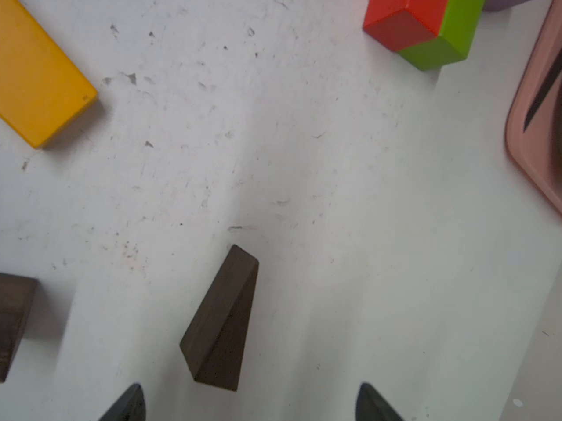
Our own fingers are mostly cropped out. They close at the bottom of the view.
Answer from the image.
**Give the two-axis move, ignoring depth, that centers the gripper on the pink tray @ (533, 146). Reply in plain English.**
27.0 cm to the right and 2.8 cm up should do it.

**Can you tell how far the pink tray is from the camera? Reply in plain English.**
About 28.5 cm from the camera.

